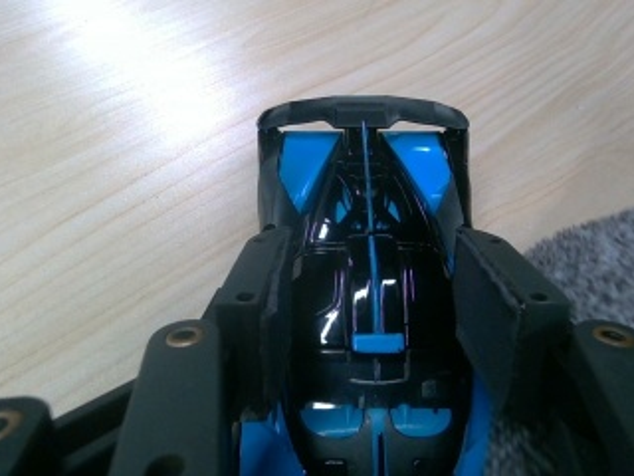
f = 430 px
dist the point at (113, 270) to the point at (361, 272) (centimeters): 9
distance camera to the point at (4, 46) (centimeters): 22
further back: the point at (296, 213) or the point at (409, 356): point at (296, 213)
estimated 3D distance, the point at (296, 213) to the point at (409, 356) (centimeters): 4
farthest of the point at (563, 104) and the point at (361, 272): point at (563, 104)
